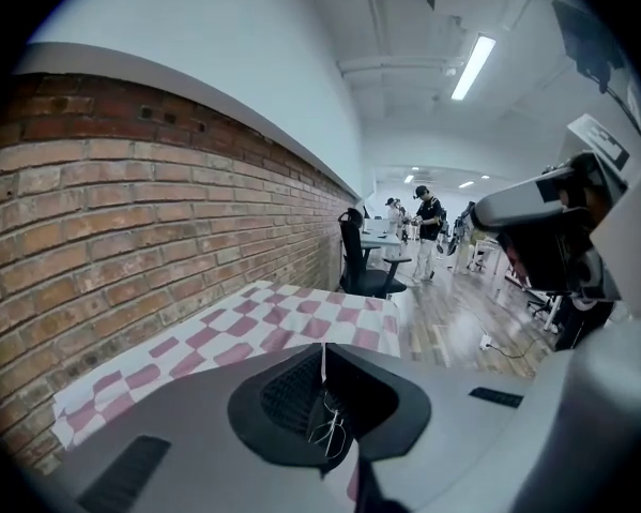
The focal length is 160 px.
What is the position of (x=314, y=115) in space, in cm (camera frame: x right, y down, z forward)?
(-4.3, -88.1, 82.9)

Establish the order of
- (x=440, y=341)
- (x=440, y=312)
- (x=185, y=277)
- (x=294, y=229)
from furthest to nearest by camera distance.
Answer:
(x=440, y=312) → (x=440, y=341) → (x=294, y=229) → (x=185, y=277)

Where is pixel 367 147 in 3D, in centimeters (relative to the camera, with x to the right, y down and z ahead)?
(89.3, -211.2, 272.8)

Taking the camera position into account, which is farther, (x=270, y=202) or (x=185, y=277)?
(x=270, y=202)

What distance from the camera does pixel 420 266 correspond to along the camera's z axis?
256.1 cm

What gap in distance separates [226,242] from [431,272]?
308.8cm

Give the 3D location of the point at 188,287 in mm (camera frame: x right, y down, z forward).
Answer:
(-417, 94, 425)

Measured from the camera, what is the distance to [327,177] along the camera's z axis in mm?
1543

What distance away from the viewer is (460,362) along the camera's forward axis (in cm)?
88.5

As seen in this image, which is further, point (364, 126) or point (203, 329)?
point (364, 126)

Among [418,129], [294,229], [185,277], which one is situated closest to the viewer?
[185,277]

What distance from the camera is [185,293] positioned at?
0.41 m

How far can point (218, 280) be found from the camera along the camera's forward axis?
0.54 m

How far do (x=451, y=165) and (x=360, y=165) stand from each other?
1.78 m

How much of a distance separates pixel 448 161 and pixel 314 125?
9.866ft

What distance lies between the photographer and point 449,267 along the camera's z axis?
3167mm

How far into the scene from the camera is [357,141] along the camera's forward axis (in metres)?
2.27

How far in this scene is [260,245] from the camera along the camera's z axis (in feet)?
2.45

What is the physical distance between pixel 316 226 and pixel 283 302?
0.93m

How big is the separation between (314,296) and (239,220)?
0.43 meters

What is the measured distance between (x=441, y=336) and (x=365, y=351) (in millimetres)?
1729

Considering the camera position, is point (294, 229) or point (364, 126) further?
point (364, 126)

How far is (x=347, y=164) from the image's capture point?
1679mm
